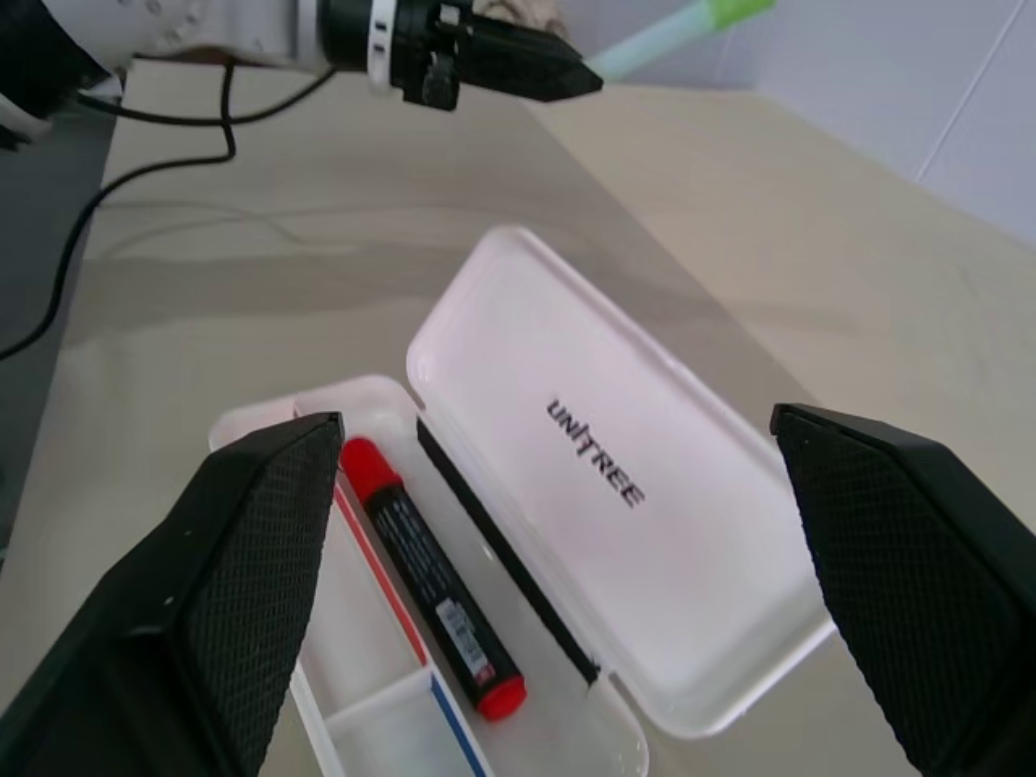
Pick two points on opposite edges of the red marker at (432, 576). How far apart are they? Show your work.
Real size ~ 1.7 cm
Edge pixels: (410, 590), (451, 565)
Size in pixels = sqrt((451 - 410)**2 + (590 - 565)**2) = 48 px
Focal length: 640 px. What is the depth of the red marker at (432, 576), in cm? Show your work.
Distance from the camera = focal length * real size / size in pixels = 640 * 1.7 / 48 = 22.7 cm
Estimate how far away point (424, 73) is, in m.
0.315
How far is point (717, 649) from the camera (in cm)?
20.0
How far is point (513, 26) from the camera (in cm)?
30.5
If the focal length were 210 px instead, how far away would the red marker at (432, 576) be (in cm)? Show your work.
Distance from the camera = focal length * real size / size in pixels = 210 * 1.7 / 48 = 7.4 cm
